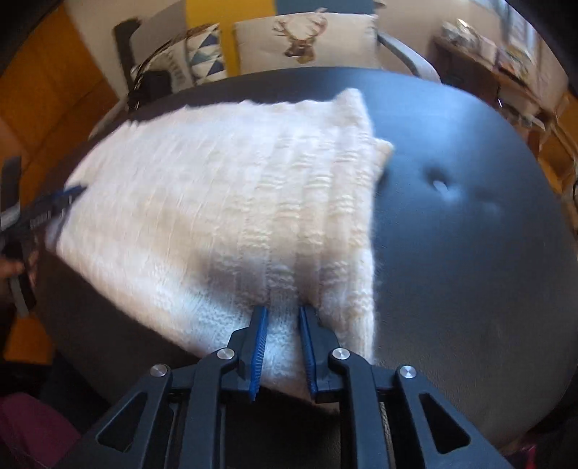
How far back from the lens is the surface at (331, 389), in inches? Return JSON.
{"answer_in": 2.5}
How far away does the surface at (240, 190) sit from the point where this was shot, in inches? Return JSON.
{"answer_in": 5.6}
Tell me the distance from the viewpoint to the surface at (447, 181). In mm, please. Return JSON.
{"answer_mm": 163}
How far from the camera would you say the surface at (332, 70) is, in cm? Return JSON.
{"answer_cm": 30.1}
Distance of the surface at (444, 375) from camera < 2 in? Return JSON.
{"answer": false}
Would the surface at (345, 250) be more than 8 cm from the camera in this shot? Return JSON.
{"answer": true}
